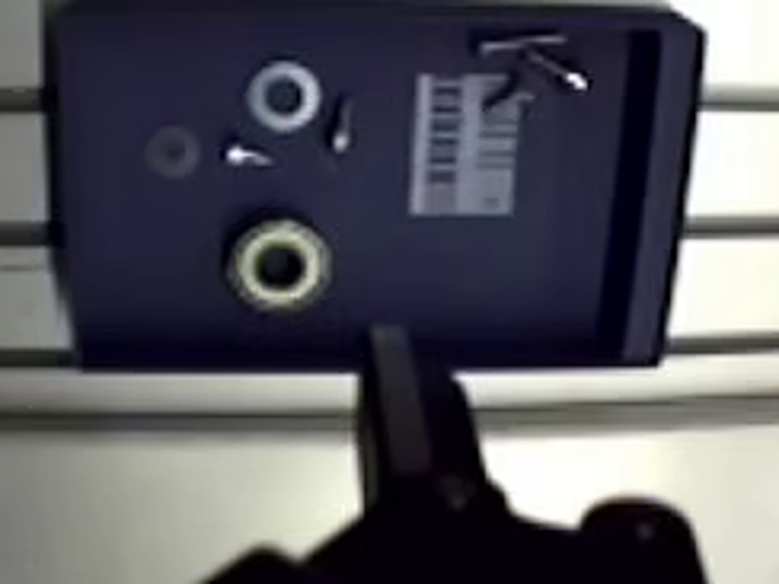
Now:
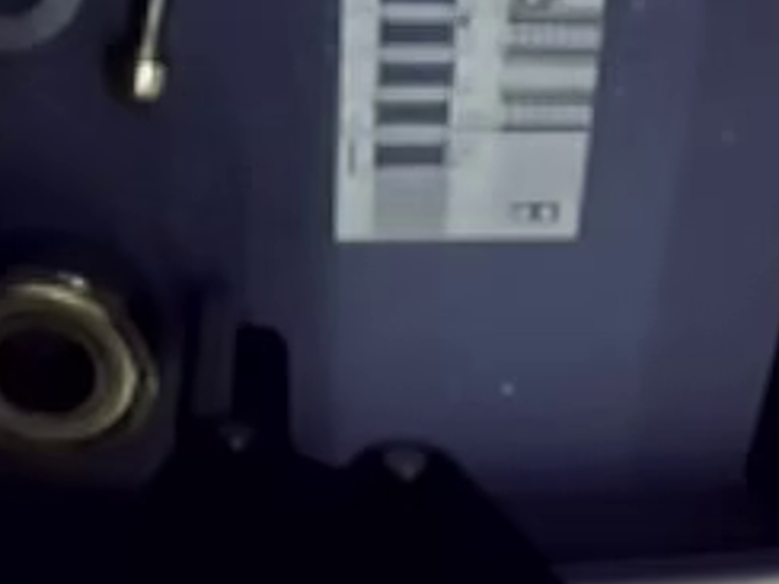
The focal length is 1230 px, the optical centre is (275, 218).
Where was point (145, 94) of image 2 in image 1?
[339, 149]
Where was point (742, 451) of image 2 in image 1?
[593, 322]
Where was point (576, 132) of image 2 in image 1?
[508, 168]
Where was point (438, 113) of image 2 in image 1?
[452, 159]
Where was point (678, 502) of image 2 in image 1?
[564, 346]
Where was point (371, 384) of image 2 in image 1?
[422, 281]
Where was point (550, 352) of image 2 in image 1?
[500, 267]
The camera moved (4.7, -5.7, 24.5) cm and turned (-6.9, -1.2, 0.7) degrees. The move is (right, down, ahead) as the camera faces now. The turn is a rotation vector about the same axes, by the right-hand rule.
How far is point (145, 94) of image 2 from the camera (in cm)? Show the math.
In image 1: (339, 149)
Lens distortion: small
Corrected for the turn = (339, 149) rotated by (6.9, 1.2, -0.7) degrees = (364, -2)
Disparity in x = 364 - 145 = 219 px
Pixels from centre = 364 - 275 = 89 px
Depth = (focal length * move right - pixels from centre * move ahead) / disparity = (1230 * 4.7 - 89 * 24.5) / 219 = (5781 - 2180.5) / 219 = 3600.5 / 219 = 16.4 cm
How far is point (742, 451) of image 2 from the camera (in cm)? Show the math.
In image 1: (593, 322)
Lens distortion: too large to triangulate
Depth ~ 20.0 cm
